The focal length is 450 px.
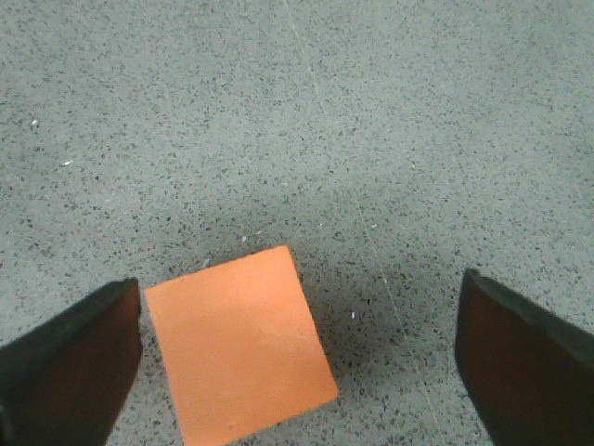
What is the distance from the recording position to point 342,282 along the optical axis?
0.821ft

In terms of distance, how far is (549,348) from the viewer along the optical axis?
72mm

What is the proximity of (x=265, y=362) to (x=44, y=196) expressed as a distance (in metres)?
0.16

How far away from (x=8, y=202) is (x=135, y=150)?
0.227 feet

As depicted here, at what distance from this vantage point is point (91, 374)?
79mm

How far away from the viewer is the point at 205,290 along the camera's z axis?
0.584 ft

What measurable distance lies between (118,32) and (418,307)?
0.25 meters

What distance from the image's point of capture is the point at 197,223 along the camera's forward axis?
0.25 meters

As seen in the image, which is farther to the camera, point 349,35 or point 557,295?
point 349,35

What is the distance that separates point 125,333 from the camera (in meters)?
0.09

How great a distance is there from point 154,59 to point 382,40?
6.22 inches

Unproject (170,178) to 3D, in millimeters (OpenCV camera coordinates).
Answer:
(-73, -13, 259)

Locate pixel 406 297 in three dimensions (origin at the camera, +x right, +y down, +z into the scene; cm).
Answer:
(6.0, 5.3, 25.2)

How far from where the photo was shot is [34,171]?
0.818ft

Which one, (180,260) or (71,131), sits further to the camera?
(71,131)

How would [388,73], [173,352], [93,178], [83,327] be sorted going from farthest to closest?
[388,73]
[93,178]
[173,352]
[83,327]

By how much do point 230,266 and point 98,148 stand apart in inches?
5.06

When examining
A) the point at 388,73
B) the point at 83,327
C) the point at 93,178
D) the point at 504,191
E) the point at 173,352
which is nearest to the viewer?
the point at 83,327

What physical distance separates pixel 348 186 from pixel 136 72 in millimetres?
149

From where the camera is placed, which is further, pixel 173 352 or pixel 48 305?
pixel 48 305

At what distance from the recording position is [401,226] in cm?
27.0

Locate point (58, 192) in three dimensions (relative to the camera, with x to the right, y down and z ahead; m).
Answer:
(-0.129, -0.005, 0.246)

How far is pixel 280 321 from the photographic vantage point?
0.18m
